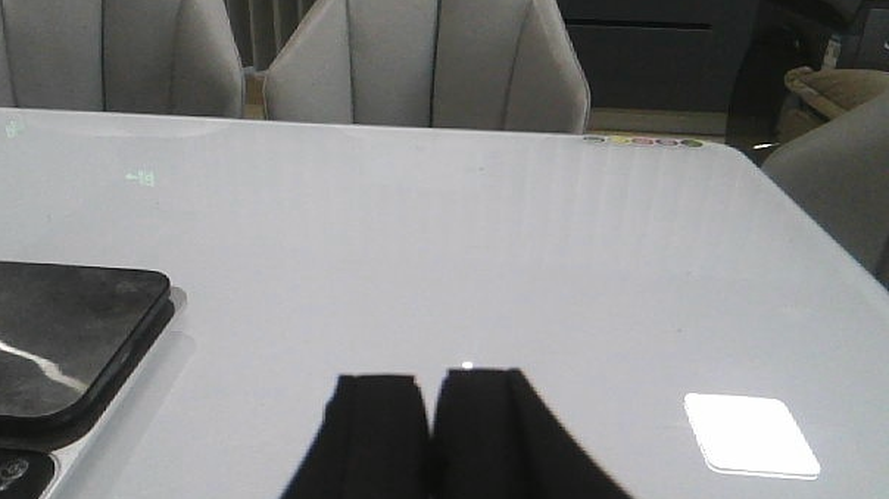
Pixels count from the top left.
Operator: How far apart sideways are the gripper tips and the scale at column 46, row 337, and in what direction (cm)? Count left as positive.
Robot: 20.0
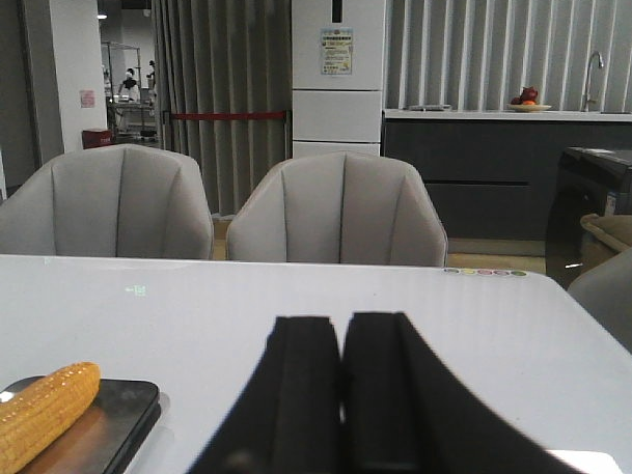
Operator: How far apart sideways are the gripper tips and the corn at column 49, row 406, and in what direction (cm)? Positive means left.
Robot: 20.9
